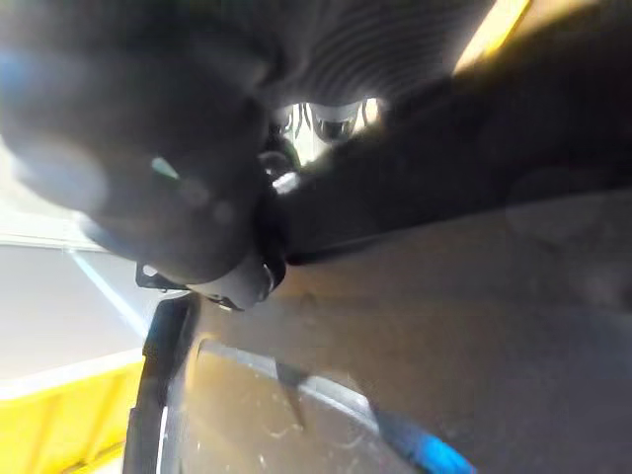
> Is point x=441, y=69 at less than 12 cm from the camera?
yep
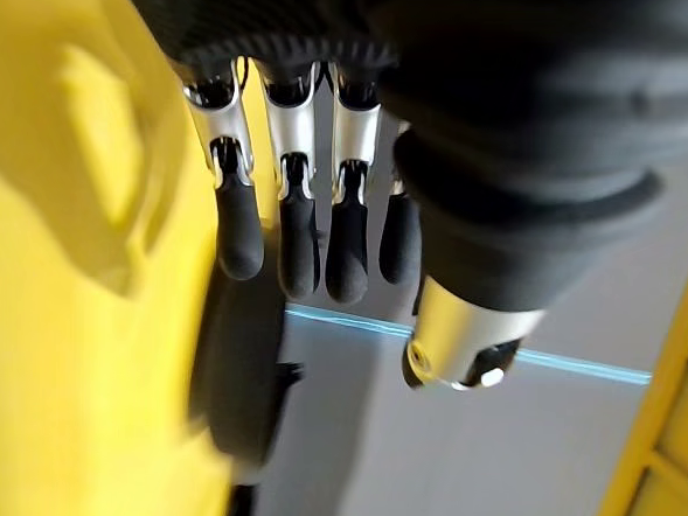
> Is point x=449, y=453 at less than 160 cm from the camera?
yep
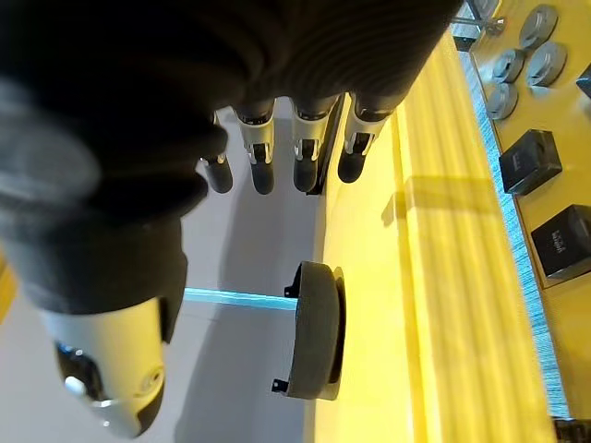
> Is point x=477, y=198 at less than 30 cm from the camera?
yep
